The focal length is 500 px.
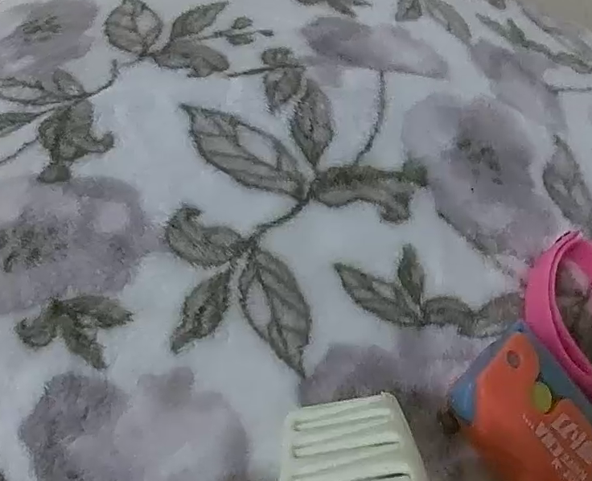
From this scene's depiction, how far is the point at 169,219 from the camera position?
16.2cm

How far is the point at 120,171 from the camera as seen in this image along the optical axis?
169 millimetres

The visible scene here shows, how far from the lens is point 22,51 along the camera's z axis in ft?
0.644

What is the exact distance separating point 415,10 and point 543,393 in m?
0.208

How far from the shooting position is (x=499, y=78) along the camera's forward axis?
231 mm

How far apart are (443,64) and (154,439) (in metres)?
0.207

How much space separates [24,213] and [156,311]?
6.3cm

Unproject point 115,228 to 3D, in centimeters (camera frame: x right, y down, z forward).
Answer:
(-5.9, -0.6, 15.7)

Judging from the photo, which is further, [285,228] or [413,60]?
[413,60]

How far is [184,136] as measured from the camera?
180 mm

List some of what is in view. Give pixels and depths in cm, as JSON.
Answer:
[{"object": "pink watch", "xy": [587, 319], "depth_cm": 17.1}]

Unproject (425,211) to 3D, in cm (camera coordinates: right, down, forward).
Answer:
(4.7, -1.2, 17.9)

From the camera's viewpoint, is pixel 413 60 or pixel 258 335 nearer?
pixel 258 335

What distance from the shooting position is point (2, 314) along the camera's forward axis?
0.451 feet

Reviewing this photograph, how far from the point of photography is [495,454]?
12.4 cm

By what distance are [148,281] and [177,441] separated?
5.0 centimetres

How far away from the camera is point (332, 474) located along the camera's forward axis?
0.295ft

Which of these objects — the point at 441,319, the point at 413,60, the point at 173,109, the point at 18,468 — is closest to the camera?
the point at 18,468
